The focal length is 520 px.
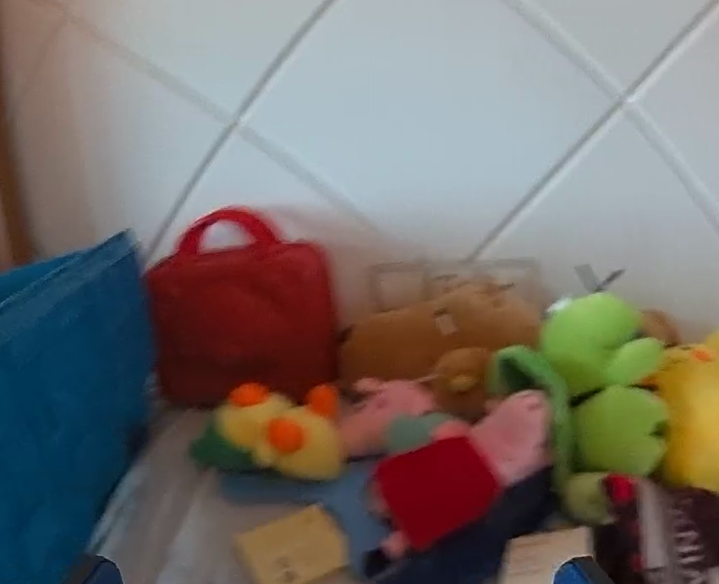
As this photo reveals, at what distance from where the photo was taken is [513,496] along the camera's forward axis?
454 millimetres

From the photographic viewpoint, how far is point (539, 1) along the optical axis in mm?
679

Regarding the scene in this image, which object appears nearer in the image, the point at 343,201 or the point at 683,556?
the point at 683,556

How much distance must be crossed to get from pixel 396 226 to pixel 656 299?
18.03 inches

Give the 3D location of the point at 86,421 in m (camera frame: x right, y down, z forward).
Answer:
(-0.275, 0.119, 0.463)

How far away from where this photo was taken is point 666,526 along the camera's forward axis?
1.086ft

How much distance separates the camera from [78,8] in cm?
73.9

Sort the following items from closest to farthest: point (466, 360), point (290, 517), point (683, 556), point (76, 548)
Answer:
point (683, 556) → point (76, 548) → point (290, 517) → point (466, 360)

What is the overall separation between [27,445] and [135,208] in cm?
57.7

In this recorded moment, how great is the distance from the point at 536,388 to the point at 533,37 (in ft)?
1.77

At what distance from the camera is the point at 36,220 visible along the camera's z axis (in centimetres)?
86.6

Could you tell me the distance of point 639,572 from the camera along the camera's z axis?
13.30 inches

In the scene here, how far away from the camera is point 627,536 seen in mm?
362

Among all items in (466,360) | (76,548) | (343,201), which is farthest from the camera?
(343,201)

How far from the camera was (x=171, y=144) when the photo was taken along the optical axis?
809mm

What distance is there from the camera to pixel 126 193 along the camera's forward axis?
33.14 inches

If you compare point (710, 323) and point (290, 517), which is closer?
point (290, 517)

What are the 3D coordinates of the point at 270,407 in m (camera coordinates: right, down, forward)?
(-0.107, 0.137, 0.608)

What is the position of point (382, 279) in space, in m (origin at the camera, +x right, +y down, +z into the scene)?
(0.037, -0.021, 0.835)

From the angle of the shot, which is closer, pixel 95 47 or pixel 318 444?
pixel 318 444

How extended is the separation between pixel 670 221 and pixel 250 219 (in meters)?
0.67

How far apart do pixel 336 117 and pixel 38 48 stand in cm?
58.1

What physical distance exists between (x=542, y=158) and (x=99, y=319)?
0.65 m
